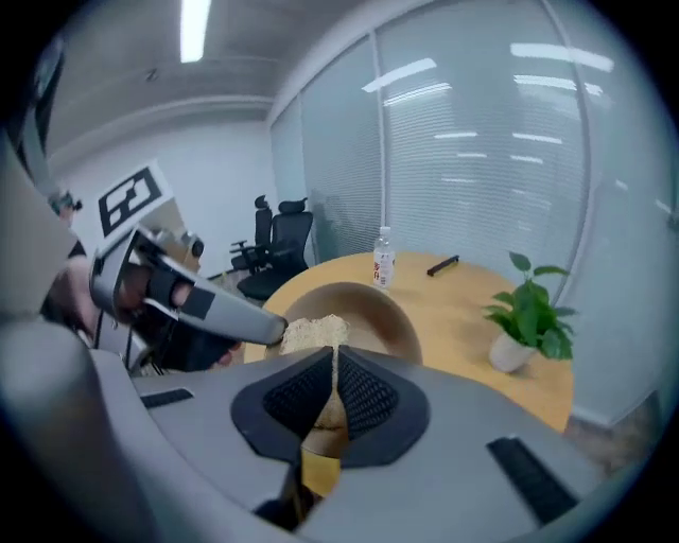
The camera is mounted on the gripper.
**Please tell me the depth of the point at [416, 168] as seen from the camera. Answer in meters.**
0.787

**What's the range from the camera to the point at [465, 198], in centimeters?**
64.4

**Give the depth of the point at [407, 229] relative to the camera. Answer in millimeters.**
965

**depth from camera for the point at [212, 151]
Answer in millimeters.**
1782

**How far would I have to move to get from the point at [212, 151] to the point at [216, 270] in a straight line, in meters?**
1.956

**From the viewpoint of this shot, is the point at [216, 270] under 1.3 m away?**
no

